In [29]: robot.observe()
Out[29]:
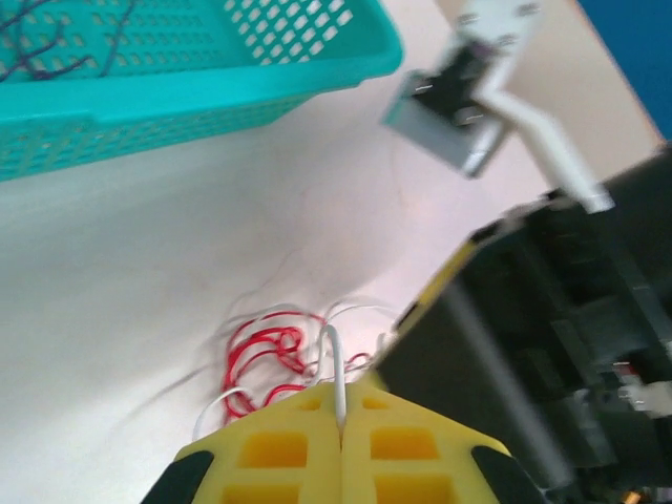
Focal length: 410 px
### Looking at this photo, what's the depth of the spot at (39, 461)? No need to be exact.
17 centimetres.

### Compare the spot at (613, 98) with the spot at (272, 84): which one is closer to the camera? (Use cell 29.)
The spot at (272, 84).

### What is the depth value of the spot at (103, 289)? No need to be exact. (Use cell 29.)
20 centimetres.

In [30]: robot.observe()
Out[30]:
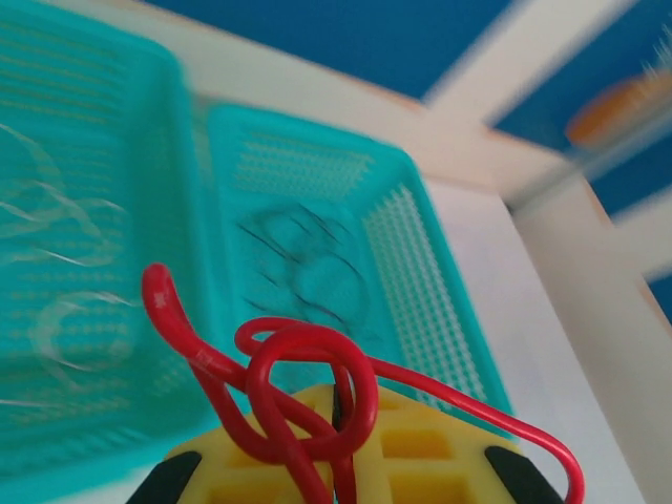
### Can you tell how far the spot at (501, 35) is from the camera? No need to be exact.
48 centimetres.

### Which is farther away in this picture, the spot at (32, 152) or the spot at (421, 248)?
The spot at (421, 248).

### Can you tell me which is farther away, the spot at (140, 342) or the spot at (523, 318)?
The spot at (523, 318).

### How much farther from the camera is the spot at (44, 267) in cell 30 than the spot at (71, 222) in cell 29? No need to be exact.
12 centimetres.

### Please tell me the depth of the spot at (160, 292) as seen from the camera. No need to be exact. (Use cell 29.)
22 centimetres.

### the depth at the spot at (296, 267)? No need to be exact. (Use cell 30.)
46 centimetres.

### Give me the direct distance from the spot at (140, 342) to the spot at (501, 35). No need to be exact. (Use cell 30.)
50 centimetres.

